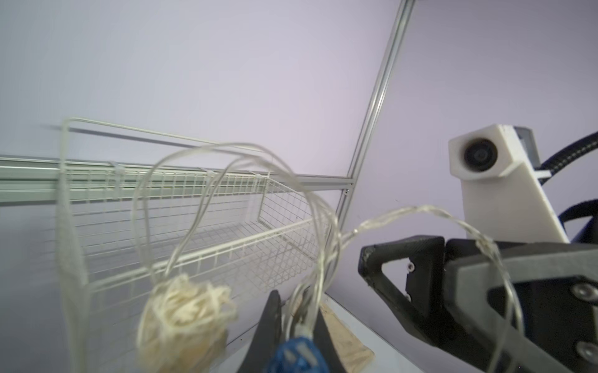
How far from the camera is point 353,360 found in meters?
0.539

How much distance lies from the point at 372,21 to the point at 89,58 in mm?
602

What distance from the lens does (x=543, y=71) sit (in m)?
0.478

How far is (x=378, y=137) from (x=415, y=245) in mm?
619

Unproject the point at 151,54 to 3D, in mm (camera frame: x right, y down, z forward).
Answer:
(-154, -131, 227)

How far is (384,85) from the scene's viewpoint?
2.202 ft

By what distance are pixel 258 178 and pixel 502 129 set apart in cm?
30.9

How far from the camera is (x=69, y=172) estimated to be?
0.188 meters

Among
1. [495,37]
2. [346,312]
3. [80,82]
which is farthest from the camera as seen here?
[346,312]

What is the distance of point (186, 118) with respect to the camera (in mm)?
274

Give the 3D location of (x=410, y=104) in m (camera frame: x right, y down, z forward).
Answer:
(0.355, -0.227, 0.641)

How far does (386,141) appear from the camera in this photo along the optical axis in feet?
2.247

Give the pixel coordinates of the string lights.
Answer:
(184,317)

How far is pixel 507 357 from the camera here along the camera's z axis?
0.078 m

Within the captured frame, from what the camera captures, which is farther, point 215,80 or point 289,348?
point 215,80

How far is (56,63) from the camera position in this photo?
0.180 m

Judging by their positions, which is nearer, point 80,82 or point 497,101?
point 80,82
